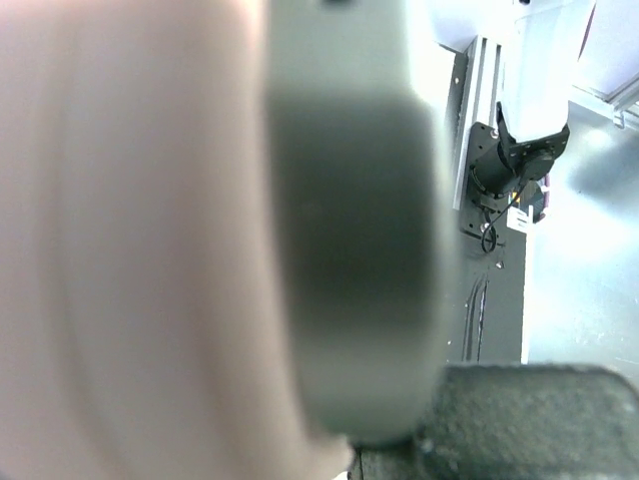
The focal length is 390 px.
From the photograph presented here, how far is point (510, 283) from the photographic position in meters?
0.52

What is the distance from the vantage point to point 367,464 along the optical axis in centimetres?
7.5

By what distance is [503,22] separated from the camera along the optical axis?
68.2 centimetres

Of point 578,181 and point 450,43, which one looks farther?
point 450,43

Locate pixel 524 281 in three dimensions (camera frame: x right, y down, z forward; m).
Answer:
(0.277, 0.056, 0.524)

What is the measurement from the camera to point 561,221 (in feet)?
1.92

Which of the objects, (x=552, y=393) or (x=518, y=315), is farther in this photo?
(x=518, y=315)

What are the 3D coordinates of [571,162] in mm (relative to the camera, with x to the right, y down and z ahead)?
(418, -128, 641)

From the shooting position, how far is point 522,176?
509 mm

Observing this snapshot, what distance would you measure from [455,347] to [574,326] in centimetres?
18.8

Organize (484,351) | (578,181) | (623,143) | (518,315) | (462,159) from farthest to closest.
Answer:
(623,143) → (578,181) → (462,159) → (518,315) → (484,351)

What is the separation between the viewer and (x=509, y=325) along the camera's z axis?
0.49 metres

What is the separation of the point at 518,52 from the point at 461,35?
43.7 cm

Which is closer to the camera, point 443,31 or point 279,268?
point 279,268

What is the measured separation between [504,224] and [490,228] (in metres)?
0.03

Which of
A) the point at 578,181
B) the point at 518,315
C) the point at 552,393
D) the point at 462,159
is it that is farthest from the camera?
the point at 578,181

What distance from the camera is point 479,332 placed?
0.48 meters

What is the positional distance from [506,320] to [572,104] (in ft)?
1.52

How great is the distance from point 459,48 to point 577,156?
0.29 m

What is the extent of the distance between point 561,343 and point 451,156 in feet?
0.97

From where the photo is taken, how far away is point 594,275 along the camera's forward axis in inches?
22.10

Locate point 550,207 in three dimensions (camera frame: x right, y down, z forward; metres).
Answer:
(0.353, -0.049, 0.591)

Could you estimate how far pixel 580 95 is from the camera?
28.30 inches
